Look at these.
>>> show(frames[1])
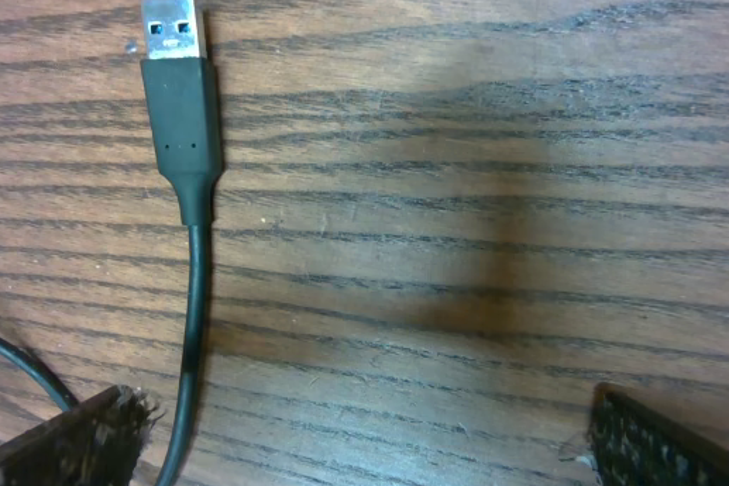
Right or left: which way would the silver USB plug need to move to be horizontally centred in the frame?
Right
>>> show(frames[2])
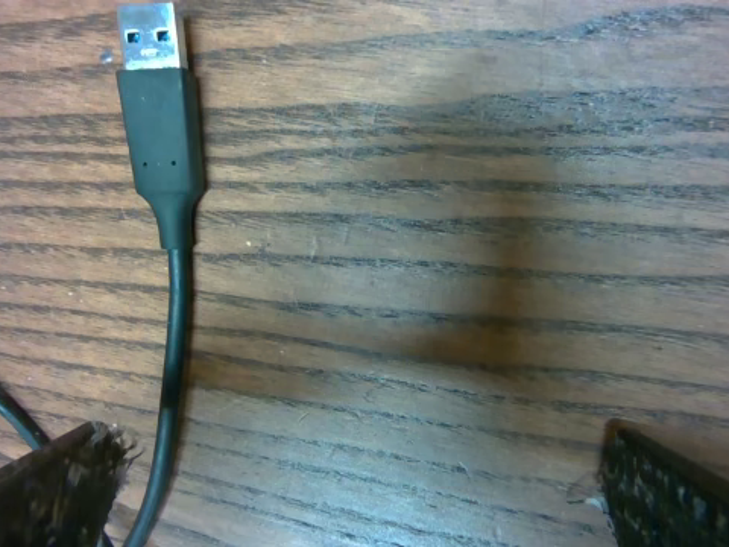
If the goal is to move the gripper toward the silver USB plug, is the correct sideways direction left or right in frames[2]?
Left
